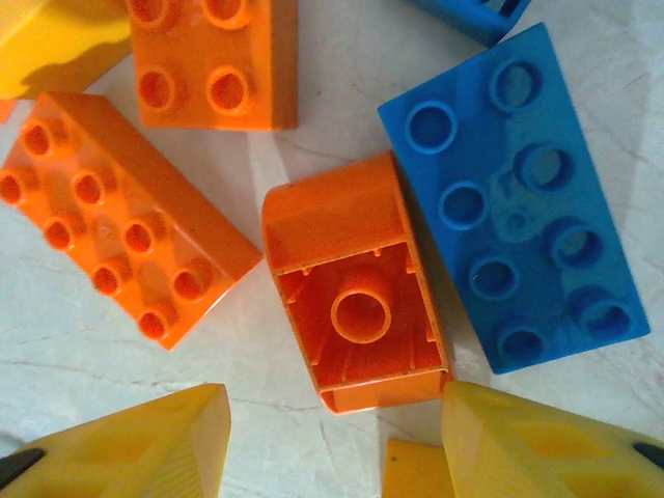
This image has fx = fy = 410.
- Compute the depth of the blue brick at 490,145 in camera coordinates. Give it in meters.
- 0.076 meters
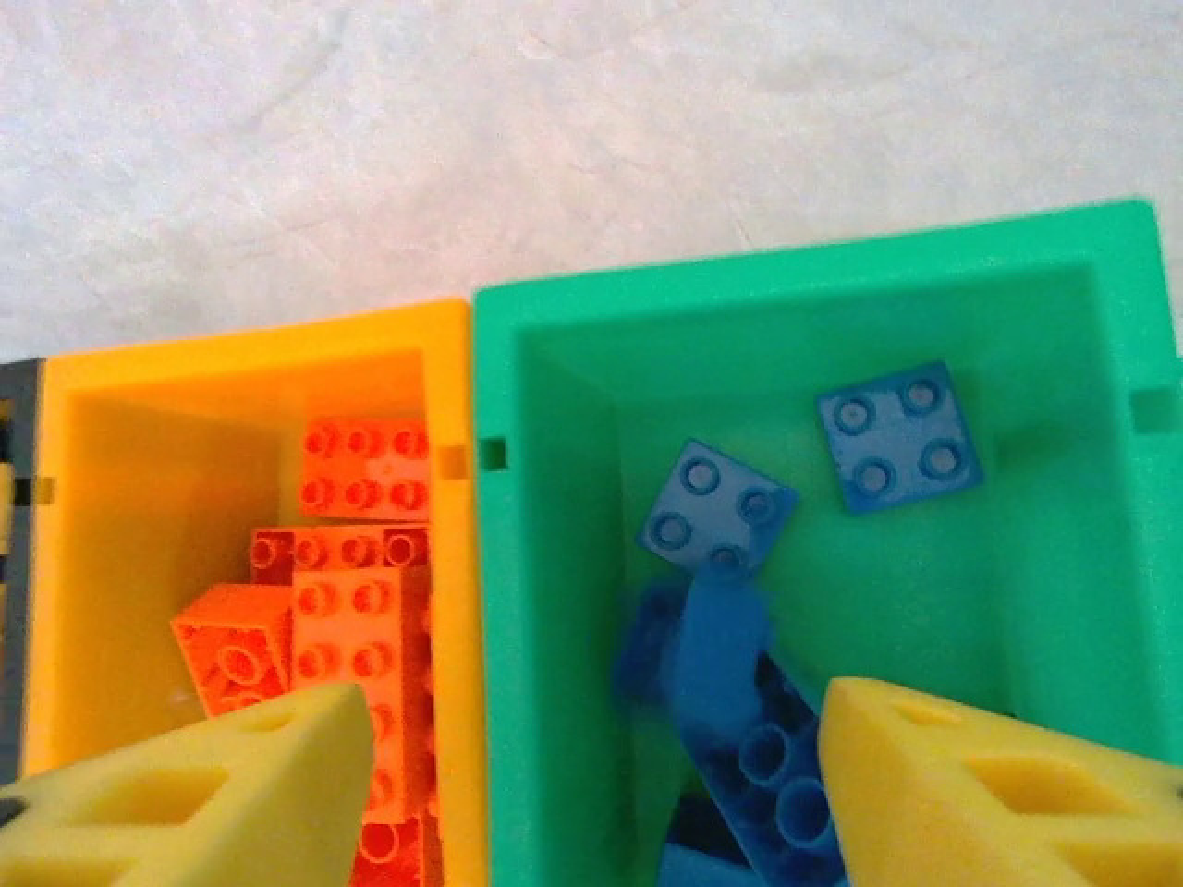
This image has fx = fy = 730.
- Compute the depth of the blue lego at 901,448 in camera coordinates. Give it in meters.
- 0.174 meters
